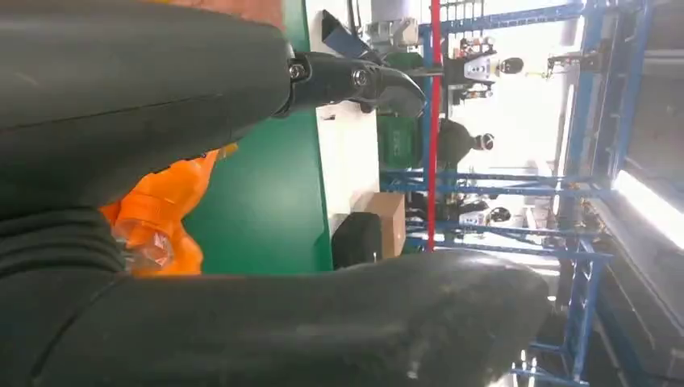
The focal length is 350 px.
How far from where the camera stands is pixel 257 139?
2.040ft
